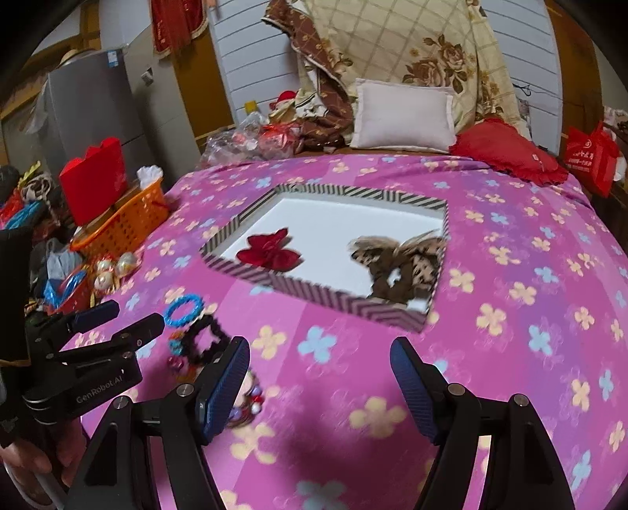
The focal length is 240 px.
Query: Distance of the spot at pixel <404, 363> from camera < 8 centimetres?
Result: No
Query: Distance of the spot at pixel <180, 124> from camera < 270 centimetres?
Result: Yes
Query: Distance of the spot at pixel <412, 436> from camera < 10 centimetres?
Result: No
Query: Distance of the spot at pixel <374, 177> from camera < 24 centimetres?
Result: No
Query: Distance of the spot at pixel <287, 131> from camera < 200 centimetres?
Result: Yes
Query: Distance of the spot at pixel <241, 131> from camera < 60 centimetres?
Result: No
